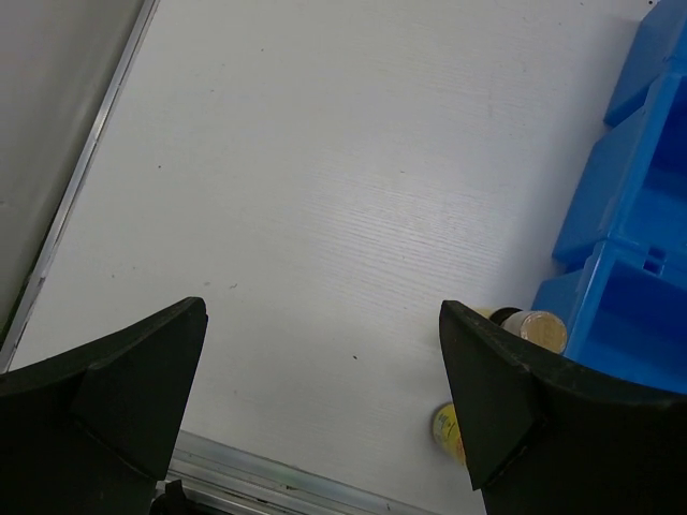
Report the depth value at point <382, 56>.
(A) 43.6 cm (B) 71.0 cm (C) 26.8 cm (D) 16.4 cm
A

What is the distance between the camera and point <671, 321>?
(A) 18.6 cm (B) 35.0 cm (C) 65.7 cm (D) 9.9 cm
B

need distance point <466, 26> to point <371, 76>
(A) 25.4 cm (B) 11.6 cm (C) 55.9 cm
B

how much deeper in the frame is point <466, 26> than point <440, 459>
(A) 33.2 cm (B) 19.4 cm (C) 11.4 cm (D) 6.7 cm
D

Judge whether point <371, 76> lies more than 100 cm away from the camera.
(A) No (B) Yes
A

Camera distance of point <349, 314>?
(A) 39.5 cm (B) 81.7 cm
A

